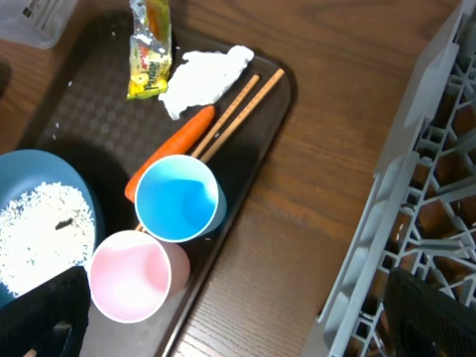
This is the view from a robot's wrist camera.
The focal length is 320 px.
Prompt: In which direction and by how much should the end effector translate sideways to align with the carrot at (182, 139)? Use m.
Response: The lateral move that lines the hand up with the carrot at (182, 139) is 0.066 m to the left.

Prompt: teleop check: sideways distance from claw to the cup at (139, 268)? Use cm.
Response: The horizontal offset in the image from the tool tip to the cup at (139, 268) is 9.4 cm to the left.

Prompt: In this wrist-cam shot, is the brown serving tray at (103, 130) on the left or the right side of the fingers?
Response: To reach the brown serving tray at (103, 130), the hand has to go left.

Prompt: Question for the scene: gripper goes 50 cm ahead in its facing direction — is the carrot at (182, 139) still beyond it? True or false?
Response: false

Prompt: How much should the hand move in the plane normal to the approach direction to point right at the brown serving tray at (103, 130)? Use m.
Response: The in-plane displacement from the gripper axis to the brown serving tray at (103, 130) amounts to 0.174 m to the left and 0.043 m down.

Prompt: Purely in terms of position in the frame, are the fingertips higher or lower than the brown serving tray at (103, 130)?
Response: The fingertips are lower in the frame.

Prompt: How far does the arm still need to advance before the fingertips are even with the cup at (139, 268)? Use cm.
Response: Moving straight along its axis, the tool tip reaches the level of the cup at (139, 268) after 16.0 cm.

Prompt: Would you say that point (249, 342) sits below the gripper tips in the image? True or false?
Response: True.

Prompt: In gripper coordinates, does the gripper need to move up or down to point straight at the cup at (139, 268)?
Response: In gripper coordinates, the vertical direction toward the cup at (139, 268) is down.

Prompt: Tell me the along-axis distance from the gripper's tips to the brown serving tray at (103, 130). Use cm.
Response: Projected onto the approach axis, the distance from the fingertips to the brown serving tray at (103, 130) comes to 31.8 cm.

